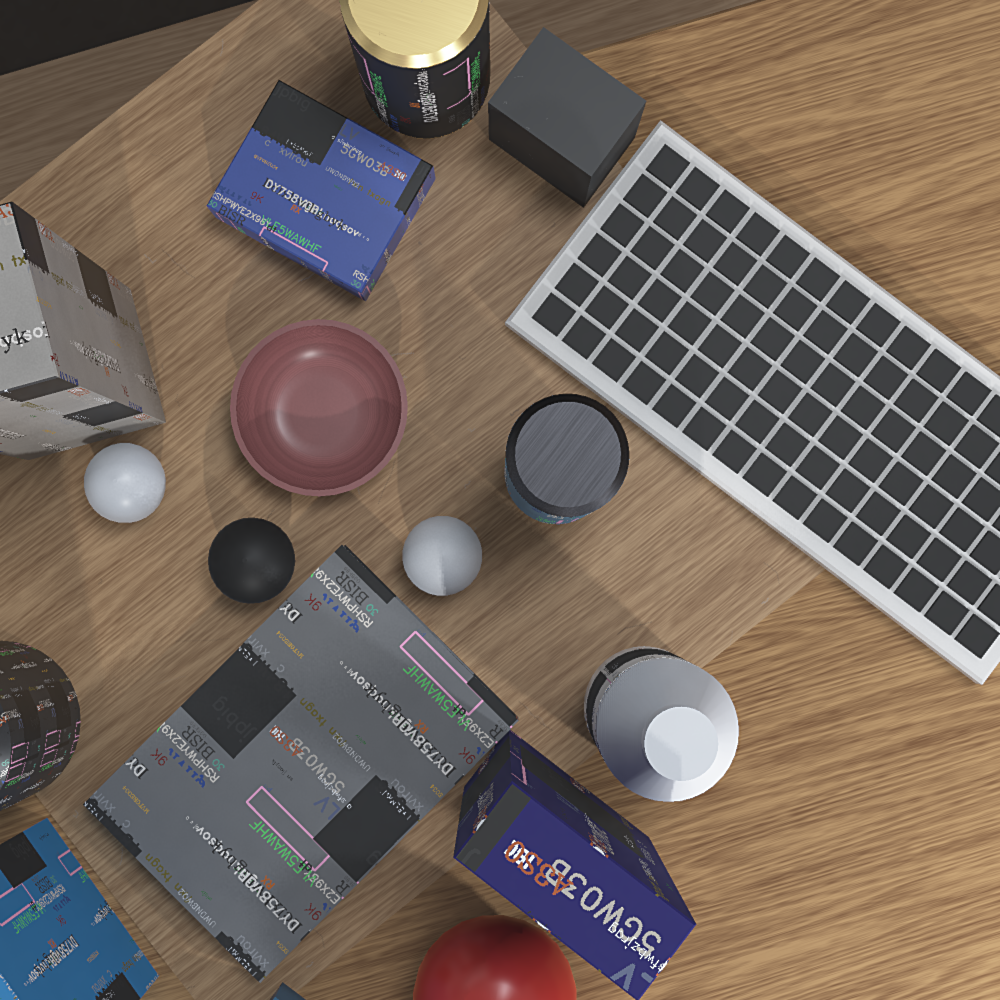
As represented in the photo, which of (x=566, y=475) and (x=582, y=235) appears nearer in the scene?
(x=566, y=475)

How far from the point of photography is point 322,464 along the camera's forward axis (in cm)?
78.2

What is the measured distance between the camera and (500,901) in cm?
78.0

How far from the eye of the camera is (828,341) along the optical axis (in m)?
0.774

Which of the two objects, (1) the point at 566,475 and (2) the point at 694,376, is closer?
(1) the point at 566,475

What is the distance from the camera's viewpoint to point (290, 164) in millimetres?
766

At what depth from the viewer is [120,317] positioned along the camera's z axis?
0.746m

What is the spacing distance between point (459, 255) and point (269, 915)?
0.346m

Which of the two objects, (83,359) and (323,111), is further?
(323,111)

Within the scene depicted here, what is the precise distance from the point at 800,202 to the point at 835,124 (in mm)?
45

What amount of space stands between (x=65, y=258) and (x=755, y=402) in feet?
1.110

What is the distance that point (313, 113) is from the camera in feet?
2.516

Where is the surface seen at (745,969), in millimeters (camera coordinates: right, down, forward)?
(124, 238, 779)

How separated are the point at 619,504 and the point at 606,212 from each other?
0.486 feet

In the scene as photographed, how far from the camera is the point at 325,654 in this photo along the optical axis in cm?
76.6

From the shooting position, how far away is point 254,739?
0.764 m

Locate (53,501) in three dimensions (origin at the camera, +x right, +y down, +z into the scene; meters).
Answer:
(-0.228, 0.001, 0.787)
